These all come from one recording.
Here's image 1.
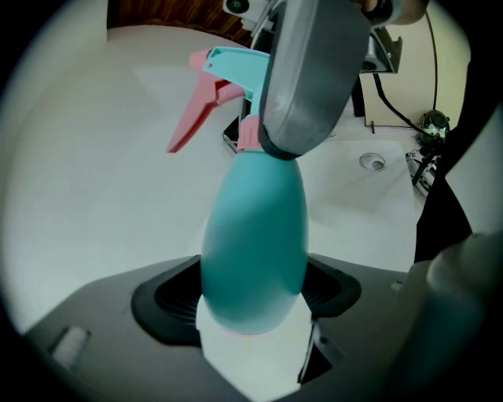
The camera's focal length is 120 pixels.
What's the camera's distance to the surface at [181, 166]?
94.9 centimeters from the camera.

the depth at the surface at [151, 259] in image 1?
82.1 centimeters or so.

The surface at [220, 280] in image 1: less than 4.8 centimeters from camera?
no

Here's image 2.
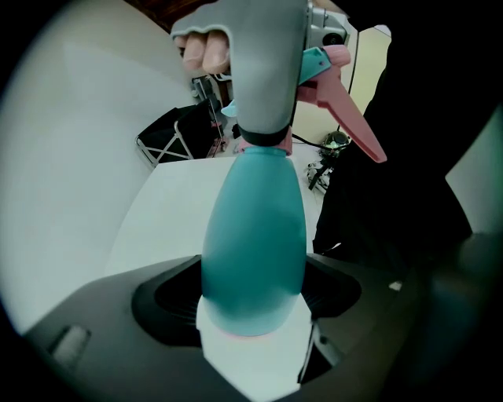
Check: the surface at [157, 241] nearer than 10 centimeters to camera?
no

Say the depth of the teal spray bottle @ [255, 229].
About 5.6 centimeters.

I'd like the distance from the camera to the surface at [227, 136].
Somewhere near 194.7 centimeters.

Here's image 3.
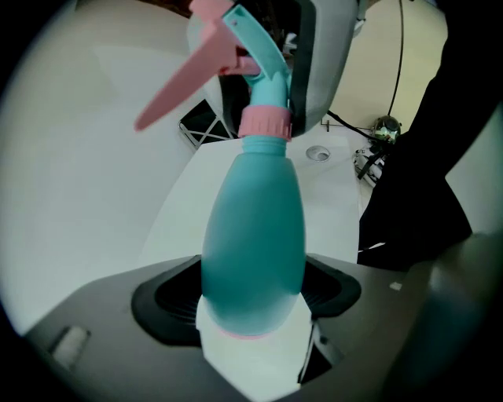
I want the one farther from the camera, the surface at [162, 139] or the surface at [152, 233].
I think the surface at [162, 139].

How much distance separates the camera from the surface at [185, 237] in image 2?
Estimated at 26.3 centimeters.

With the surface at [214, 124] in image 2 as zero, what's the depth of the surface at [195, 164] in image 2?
Looks like -99.7 centimeters.

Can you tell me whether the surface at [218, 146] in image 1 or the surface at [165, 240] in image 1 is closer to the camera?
It's the surface at [165, 240] in image 1.

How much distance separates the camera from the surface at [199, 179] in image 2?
36.9 centimeters.

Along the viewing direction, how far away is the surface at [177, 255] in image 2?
Roughly 23.9 centimeters.

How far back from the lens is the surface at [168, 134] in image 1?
Roughly 81.7 centimeters from the viewpoint.

